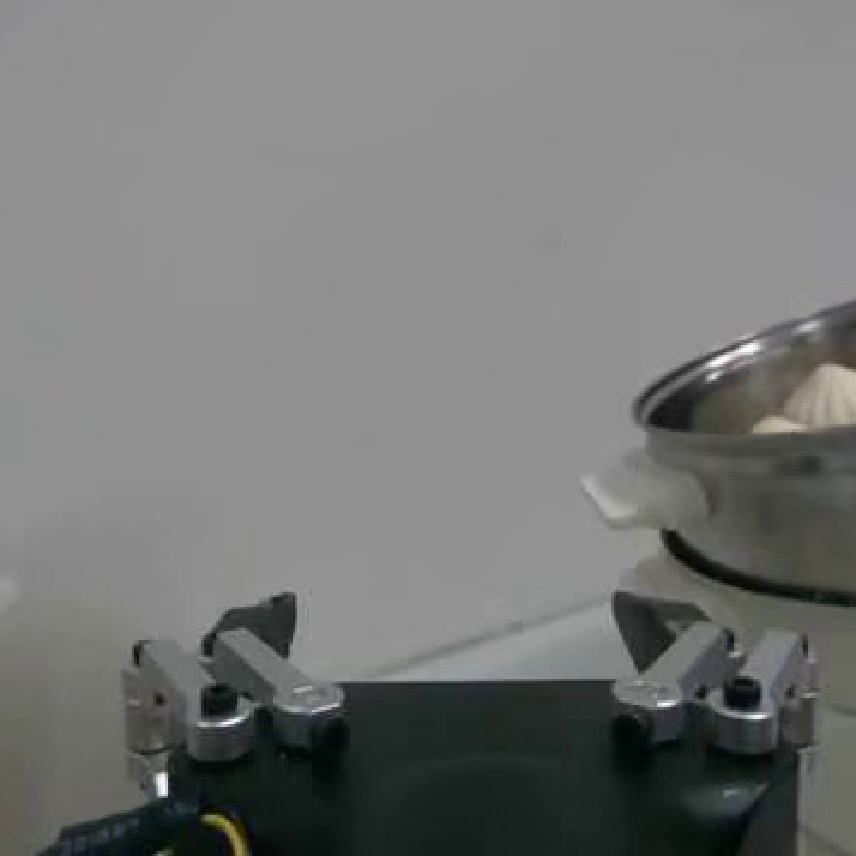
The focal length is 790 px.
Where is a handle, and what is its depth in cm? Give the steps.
Pixel: (643, 495)
Edge pixels: (602, 519), (686, 474)
Size in the image = √((686 − 602)² + (519 − 474)²) = 95 px
Real size ≈ 4.3 cm
Depth = focal length × real size ÷ size in the image = 790 × 4.3 ÷ 95 = 35.8 cm
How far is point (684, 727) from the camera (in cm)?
15.8
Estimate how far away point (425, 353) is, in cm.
68.1
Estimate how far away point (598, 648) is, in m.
0.637
